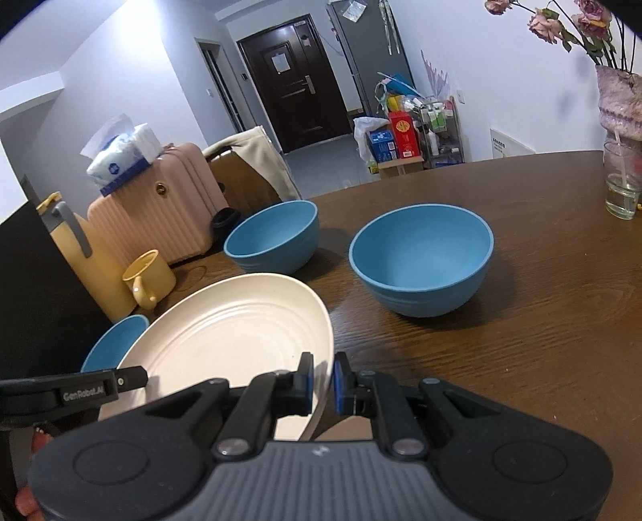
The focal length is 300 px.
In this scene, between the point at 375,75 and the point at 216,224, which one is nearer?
the point at 216,224

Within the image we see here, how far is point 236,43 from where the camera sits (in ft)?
10.898

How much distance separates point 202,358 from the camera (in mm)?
208

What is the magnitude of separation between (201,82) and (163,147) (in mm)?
2827

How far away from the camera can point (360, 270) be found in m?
0.281

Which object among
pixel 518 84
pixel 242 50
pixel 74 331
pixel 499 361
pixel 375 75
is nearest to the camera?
pixel 499 361

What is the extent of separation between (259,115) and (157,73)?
2.329 metres

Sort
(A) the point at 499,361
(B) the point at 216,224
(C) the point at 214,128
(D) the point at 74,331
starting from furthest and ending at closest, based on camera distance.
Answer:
(C) the point at 214,128
(B) the point at 216,224
(D) the point at 74,331
(A) the point at 499,361

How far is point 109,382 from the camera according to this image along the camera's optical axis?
5.75 inches

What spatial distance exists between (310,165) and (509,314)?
3.745 meters

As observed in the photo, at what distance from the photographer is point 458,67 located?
123.4 centimetres

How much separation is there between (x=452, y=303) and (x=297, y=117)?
4.834 metres

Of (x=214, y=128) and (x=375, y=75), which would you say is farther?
(x=214, y=128)

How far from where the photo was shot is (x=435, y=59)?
4.925ft

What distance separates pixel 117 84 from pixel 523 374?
11.209ft

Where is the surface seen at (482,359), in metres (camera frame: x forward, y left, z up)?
(0.246, -0.150, -0.066)

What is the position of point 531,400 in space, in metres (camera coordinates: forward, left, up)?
(0.195, -0.179, -0.095)

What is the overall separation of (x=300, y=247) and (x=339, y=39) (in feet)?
9.823

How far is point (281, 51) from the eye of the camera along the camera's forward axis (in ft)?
11.394

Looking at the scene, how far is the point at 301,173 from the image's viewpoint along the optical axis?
11.484 feet

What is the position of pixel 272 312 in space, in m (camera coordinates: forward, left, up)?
(0.210, 0.035, -0.017)

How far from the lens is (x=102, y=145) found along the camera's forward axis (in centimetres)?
42.8

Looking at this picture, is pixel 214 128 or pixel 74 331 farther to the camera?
pixel 214 128
